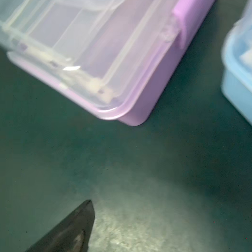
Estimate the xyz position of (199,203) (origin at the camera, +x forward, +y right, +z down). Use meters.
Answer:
(0.175, 0.086, 0.085)

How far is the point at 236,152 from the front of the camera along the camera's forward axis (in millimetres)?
171

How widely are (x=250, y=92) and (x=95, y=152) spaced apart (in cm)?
20.1

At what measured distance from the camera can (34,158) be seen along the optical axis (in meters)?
0.270

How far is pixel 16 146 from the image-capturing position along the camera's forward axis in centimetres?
28.5

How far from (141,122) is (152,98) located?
3.4 centimetres

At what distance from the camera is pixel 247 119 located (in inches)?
6.79

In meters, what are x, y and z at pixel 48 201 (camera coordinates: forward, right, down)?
(0.245, -0.096, 0.090)

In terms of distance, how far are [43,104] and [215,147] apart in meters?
0.262

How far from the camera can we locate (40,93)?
29.7 cm

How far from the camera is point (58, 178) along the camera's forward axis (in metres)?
0.248

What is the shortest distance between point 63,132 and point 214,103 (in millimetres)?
218

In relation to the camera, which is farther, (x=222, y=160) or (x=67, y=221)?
(x=222, y=160)

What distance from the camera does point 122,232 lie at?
0.656 feet

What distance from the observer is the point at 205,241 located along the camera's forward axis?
0.540 feet

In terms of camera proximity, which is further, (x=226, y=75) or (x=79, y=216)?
(x=226, y=75)
